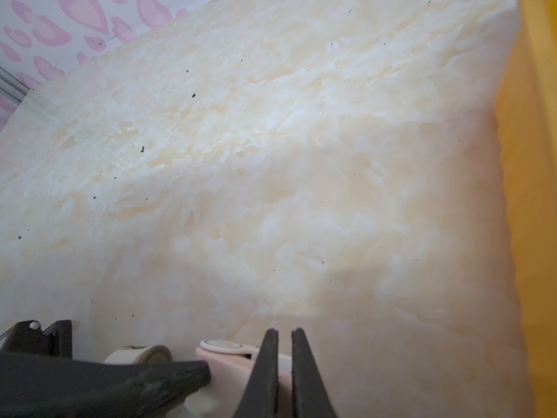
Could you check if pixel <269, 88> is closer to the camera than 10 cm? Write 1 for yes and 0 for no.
0
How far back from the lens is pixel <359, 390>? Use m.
Around 0.111 m
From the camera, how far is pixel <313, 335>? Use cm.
Around 12.7 cm
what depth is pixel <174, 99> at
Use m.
Around 0.287 m
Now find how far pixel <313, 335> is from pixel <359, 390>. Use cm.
Around 3.0 cm
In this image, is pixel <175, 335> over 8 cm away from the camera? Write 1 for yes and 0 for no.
1
